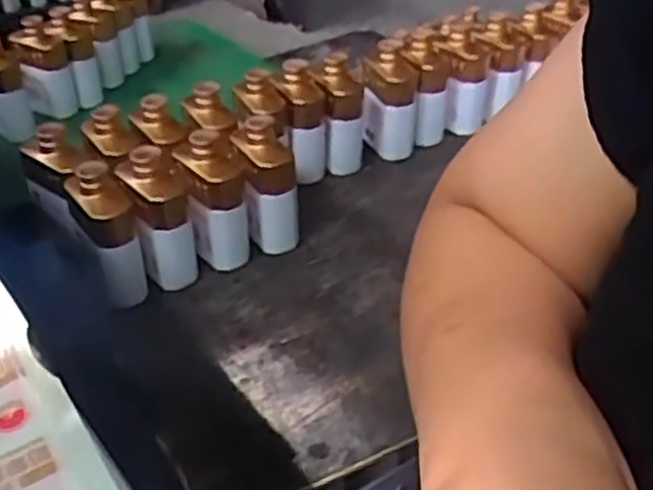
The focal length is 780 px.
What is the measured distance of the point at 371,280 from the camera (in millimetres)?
999

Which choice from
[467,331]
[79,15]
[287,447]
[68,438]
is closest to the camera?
[467,331]

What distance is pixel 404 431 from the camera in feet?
2.581

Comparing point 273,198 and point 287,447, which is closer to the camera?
point 287,447

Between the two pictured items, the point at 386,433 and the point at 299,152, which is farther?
the point at 299,152

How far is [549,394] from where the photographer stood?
20.0cm

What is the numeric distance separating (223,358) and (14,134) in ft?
2.527

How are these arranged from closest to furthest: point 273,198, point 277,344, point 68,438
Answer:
point 68,438, point 277,344, point 273,198

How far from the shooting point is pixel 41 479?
13.73 inches

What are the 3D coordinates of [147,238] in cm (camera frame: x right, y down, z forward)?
(-22.1, -0.8, 95.3)

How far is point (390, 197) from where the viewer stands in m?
1.176

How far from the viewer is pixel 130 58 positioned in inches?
62.74

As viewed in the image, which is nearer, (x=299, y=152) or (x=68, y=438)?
(x=68, y=438)

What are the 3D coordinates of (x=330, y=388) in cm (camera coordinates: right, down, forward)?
(0.4, 15.6, 84.2)

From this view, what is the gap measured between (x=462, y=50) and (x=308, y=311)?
1.807 ft

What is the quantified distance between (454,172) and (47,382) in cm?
22.6

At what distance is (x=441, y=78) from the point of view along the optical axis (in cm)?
125.5

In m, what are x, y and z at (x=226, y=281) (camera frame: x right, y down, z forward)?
(-0.130, 0.048, 1.006)

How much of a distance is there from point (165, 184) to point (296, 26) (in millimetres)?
1858

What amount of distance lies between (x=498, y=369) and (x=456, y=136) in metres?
1.123

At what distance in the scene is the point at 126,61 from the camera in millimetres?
1601

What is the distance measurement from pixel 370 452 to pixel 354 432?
2.9 cm

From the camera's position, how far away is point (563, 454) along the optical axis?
18.1 cm
